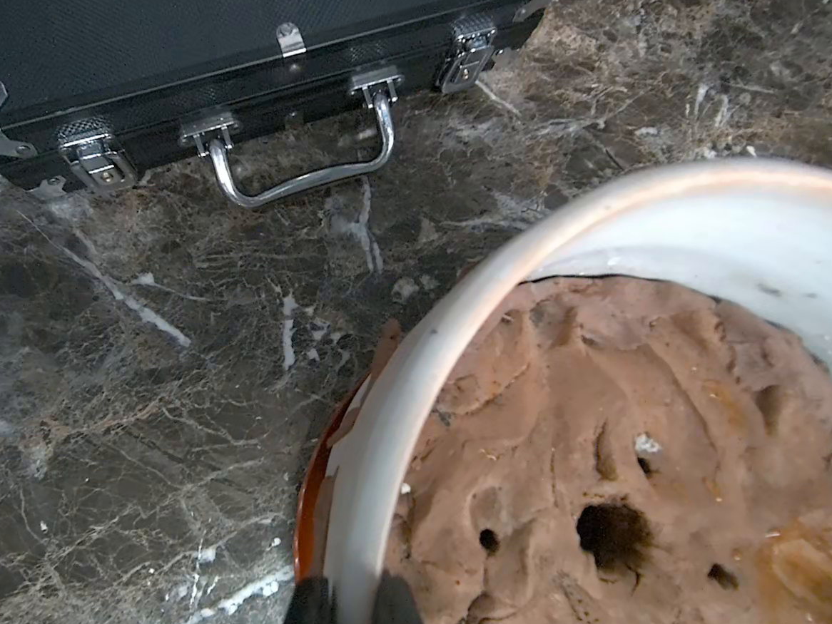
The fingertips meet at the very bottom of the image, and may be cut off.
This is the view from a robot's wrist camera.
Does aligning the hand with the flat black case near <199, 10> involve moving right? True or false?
False
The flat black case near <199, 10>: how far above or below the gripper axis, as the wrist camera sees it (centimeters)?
Up: 11.1 centimeters
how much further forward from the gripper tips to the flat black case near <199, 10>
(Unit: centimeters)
20.1 centimeters
